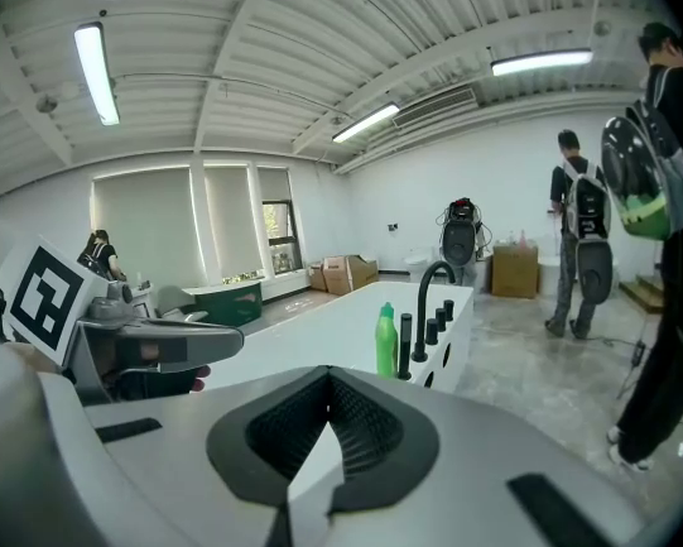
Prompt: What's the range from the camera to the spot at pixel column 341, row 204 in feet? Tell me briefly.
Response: The depth is 13.8 ft.

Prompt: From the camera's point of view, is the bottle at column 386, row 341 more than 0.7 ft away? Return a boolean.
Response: true

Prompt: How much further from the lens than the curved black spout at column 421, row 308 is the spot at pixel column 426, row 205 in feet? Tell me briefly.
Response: 8.9 ft farther.

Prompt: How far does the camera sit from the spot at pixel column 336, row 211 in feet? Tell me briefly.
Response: Estimated at 13.5 ft.

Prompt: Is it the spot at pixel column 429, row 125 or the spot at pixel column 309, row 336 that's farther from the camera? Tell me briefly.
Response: That would be the spot at pixel column 429, row 125.

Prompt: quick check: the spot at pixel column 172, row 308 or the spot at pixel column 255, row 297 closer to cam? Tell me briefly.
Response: The spot at pixel column 172, row 308 is closest.

